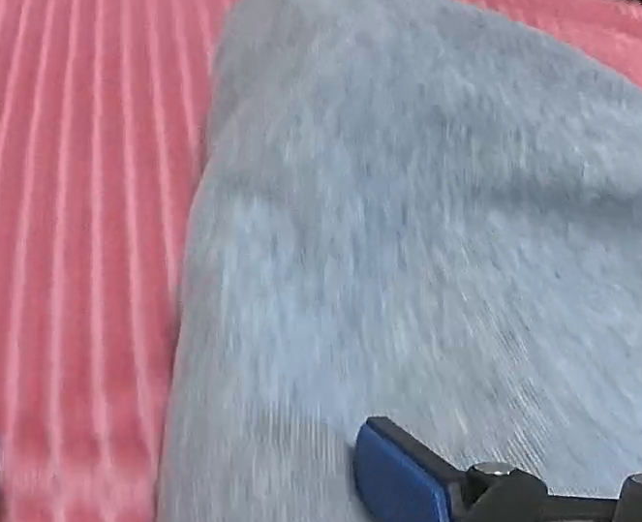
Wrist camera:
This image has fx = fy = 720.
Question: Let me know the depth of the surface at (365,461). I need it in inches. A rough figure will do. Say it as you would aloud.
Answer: five inches

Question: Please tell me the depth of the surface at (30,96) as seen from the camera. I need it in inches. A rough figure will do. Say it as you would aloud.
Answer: ten inches

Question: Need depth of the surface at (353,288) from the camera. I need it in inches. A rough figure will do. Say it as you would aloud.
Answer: seven inches

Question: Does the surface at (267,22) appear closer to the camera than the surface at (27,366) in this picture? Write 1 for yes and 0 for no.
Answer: 0

